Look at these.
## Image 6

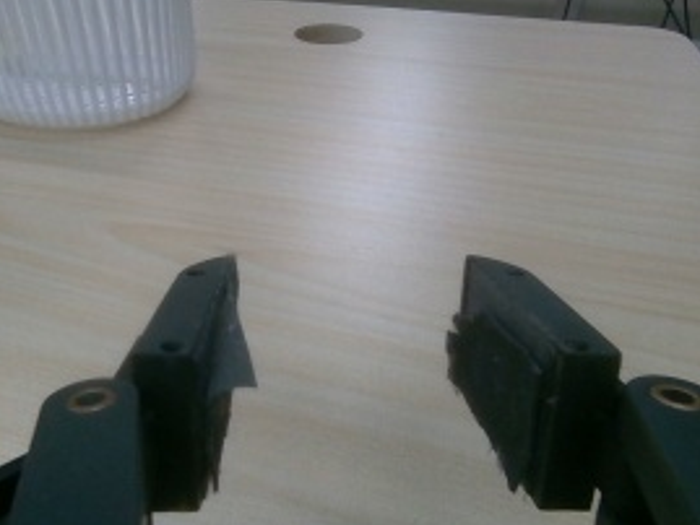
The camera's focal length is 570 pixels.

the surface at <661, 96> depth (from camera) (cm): 32.6
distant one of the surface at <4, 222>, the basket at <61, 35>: basket at <61, 35>
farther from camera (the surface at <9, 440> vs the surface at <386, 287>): surface at <386, 287>
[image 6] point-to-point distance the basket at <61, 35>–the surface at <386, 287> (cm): 19.2
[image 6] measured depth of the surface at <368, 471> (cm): 14.3
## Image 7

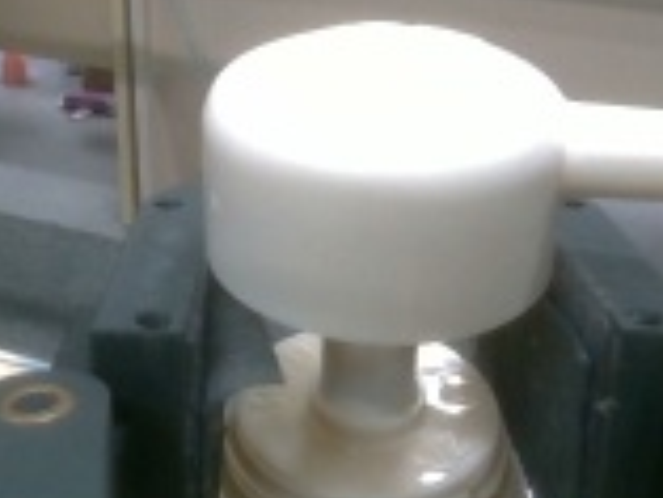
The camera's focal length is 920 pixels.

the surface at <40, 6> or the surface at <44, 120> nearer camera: surface at <40, 6>
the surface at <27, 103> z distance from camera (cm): 227.4
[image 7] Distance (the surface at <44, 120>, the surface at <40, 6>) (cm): 58.7
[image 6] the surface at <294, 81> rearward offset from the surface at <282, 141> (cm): 6.2
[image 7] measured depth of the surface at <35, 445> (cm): 6.4
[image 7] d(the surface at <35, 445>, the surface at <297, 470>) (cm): 2.5
